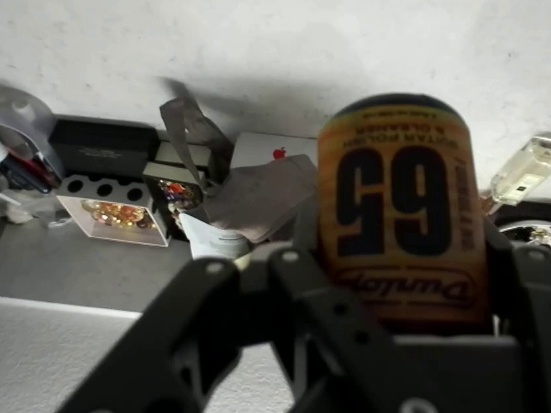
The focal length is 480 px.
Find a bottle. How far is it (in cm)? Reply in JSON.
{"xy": [402, 196], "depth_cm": 13.0}
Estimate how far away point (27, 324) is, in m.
0.604
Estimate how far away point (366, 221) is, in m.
0.130
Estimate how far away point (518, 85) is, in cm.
41.0
